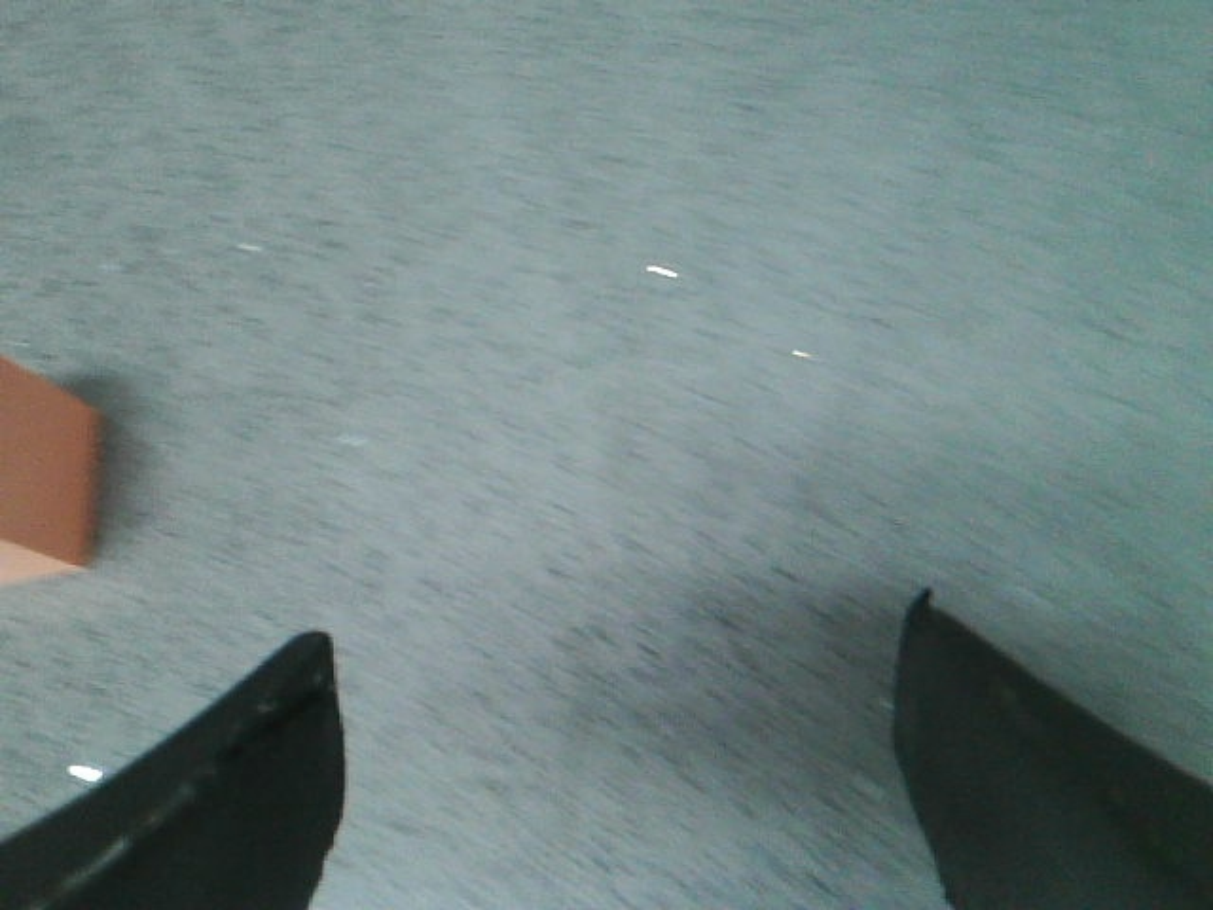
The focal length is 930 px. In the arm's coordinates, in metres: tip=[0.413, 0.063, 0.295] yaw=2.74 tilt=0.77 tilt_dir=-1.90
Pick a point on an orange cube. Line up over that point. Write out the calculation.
Orange cube: at (42, 482)
Spot straight below the gripper: (668, 779)
Offset right in the picture ≈ -0.198 m
Offset up in the picture ≈ 0.093 m
Picture right, in the arm's axes = (cos(yaw), sin(yaw)) = (cos(2.74), sin(2.74)) = (-0.920, 0.391)
Picture up, in the arm's axes = (-sin(yaw), cos(yaw)) = (-0.391, -0.920)
Move = offset right × picture right + offset up × picture up = -0.198 × (-0.920, 0.391) + 0.093 × (-0.391, -0.920) = (0.146, -0.163) m
Goal = tip + move = (0.413, 0.063) + (0.146, -0.163) = (0.559, -0.100) m
Length of the move = √(0.146² + (-0.163)²) = 0.219 m
Lined up before moving (within 0.02 m)? 0.219 ≥ 0.02, so no
